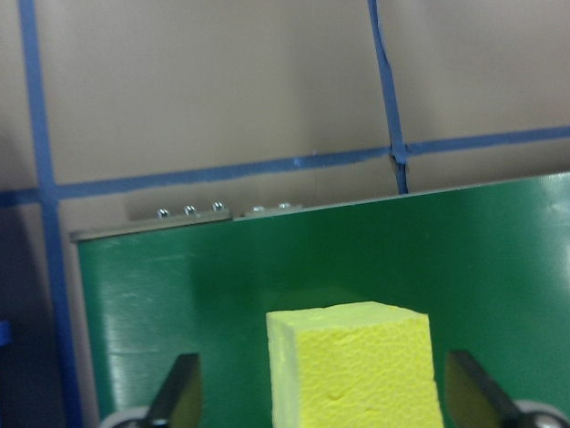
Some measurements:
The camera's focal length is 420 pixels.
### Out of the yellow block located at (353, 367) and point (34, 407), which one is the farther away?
point (34, 407)

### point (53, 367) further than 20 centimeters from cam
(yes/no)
yes

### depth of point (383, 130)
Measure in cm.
31.1 centimeters

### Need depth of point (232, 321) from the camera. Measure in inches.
8.4 inches

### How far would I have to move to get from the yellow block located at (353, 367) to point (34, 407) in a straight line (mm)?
216 millimeters

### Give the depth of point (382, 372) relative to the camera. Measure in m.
0.155 meters

